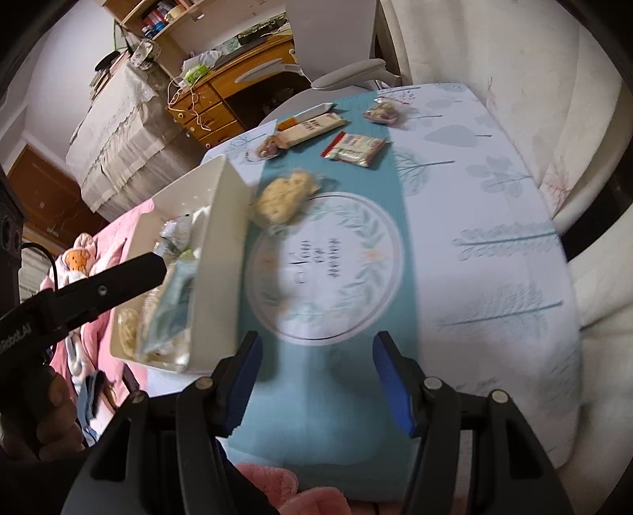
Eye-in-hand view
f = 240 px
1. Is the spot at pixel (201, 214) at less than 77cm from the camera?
Yes.
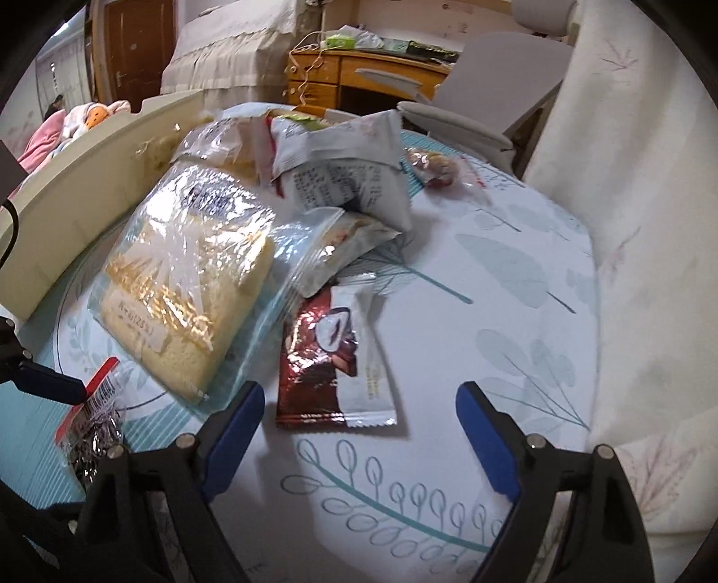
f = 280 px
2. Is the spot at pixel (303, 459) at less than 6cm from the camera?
No.
